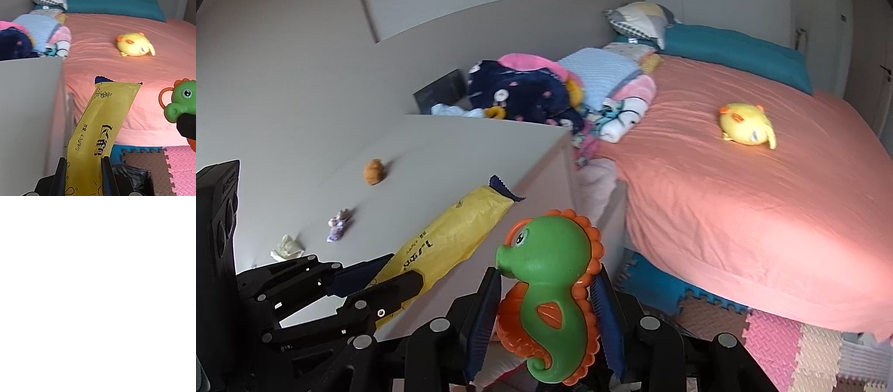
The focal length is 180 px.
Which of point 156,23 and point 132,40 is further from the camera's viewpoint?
point 156,23

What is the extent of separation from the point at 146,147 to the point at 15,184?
3.423 feet

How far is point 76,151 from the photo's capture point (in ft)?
0.370

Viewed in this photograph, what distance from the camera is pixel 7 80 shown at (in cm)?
30.2

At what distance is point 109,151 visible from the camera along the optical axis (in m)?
0.111

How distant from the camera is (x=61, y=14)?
58.03 inches

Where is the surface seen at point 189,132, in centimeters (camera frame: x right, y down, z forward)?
(6.8, 2.3, 11.7)

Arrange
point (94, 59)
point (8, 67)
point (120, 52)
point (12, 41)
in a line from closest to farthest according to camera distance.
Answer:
point (8, 67), point (12, 41), point (94, 59), point (120, 52)

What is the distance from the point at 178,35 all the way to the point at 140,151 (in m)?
1.112

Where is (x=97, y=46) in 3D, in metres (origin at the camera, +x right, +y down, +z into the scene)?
(0.000, -0.323, 1.068)

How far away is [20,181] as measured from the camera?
0.535 feet

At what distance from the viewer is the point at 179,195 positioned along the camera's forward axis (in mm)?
825

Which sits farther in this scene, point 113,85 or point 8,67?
point 8,67

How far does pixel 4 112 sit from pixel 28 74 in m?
0.101

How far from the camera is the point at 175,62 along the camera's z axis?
100.9 centimetres

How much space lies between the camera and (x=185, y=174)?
935 millimetres

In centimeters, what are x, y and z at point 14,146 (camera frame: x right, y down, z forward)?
(-10.3, 5.9, 19.6)

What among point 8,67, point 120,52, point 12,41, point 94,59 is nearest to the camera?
point 8,67

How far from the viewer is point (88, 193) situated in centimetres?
9.3

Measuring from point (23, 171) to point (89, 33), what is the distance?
1.208m

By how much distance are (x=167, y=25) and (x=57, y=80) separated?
68.23 inches

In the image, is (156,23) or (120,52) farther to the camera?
(156,23)
